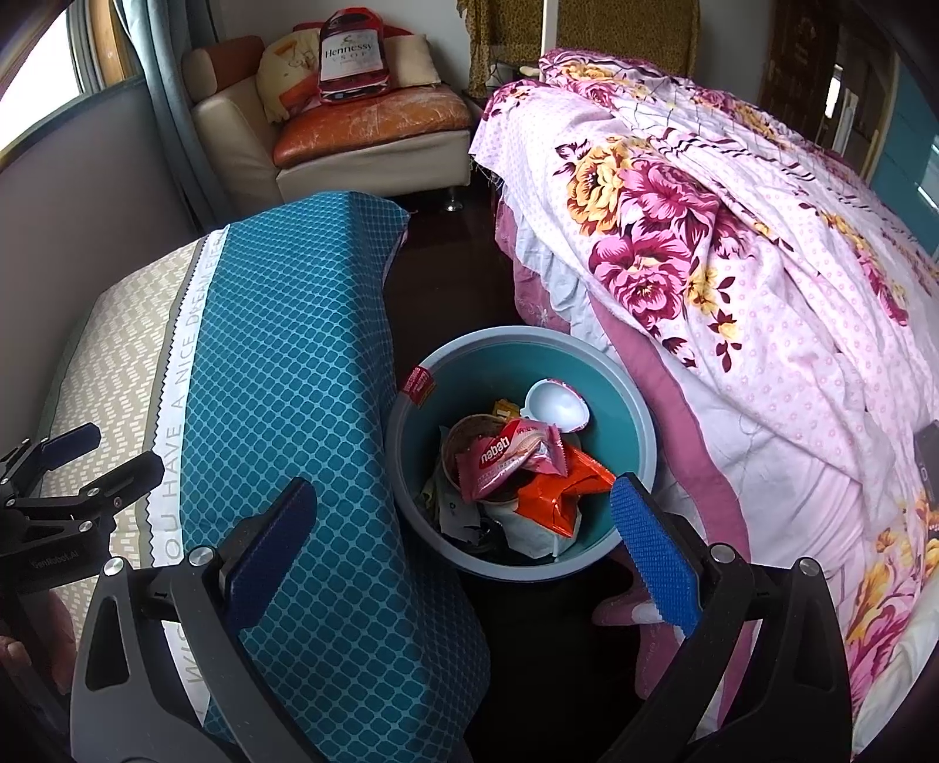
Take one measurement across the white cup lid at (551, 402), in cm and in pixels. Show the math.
Physical span ≈ 7.4 cm
Opposite edges: (527, 393), (590, 418)
Apparent span = √((590 − 527)² + (418 − 393)²) = 68 px
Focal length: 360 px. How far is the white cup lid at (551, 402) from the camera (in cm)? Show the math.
Distance = focal length × physical span ÷ apparent span = 360 × 7.4 ÷ 68 = 39.2 cm
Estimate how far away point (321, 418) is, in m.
0.249
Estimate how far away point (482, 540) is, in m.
0.350
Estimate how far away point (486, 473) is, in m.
0.339
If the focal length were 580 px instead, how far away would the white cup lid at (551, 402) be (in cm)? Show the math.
Distance = focal length × physical span ÷ apparent span = 580 × 7.4 ÷ 68 = 63.1 cm
